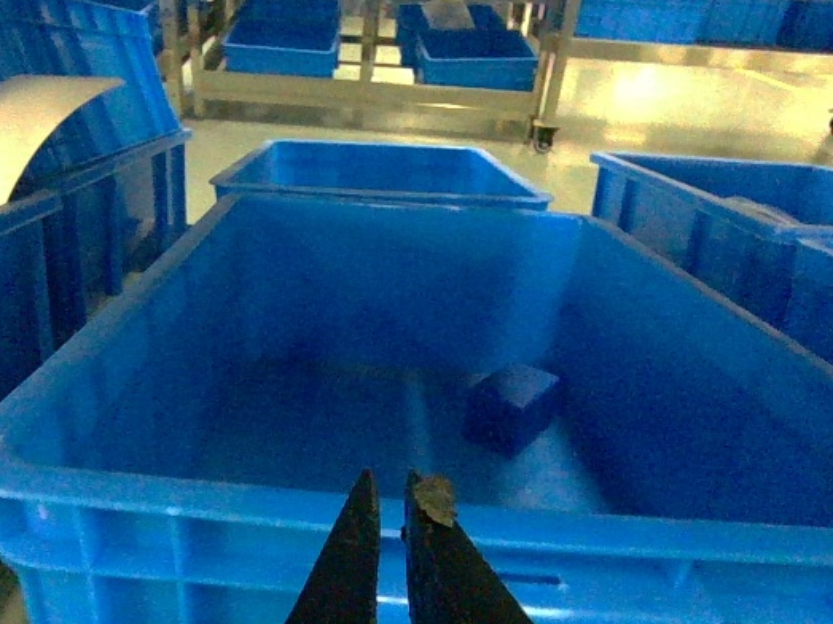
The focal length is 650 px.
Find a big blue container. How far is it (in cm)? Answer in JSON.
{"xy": [389, 172], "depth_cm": 95.7}
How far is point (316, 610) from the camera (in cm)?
7.0
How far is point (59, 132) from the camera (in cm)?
58.7
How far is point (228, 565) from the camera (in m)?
0.176
